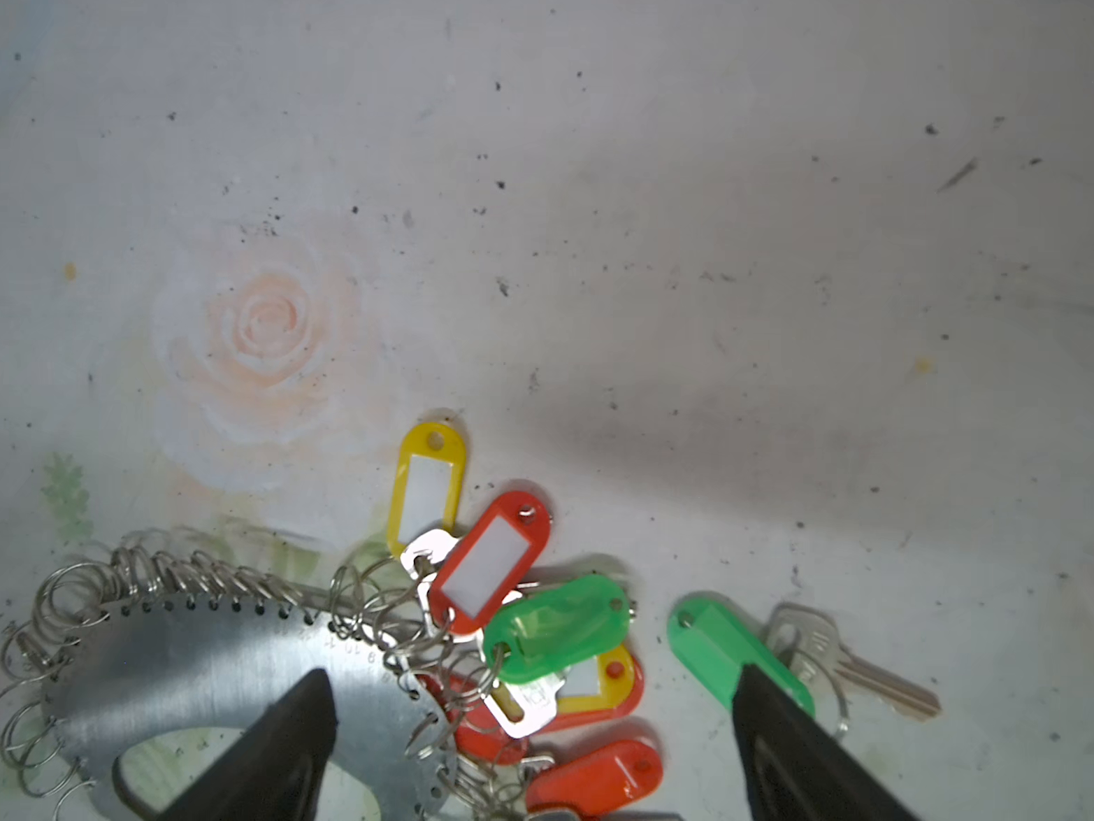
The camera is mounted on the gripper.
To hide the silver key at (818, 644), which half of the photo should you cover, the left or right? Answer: right
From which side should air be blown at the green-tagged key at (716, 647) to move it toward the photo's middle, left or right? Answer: right
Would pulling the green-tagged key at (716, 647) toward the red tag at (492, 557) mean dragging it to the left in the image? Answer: yes
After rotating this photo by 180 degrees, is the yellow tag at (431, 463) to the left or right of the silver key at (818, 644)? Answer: right
